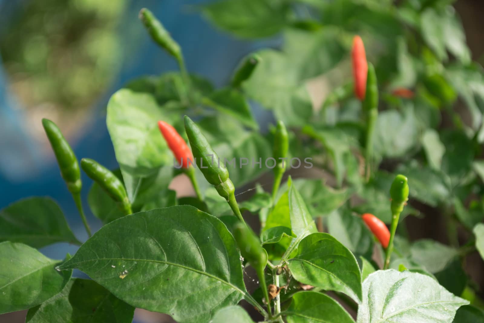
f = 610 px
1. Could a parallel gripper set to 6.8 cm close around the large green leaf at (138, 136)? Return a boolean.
True
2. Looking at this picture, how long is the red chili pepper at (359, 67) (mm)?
Looks like 33 mm.
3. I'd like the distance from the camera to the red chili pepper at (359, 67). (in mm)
311 mm.
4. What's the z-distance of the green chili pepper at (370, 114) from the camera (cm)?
I'd estimate 29.1 cm.
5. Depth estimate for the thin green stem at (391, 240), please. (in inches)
Maybe 9.0 in.
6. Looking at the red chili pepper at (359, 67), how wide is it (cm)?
I'd put it at 0.7 cm.
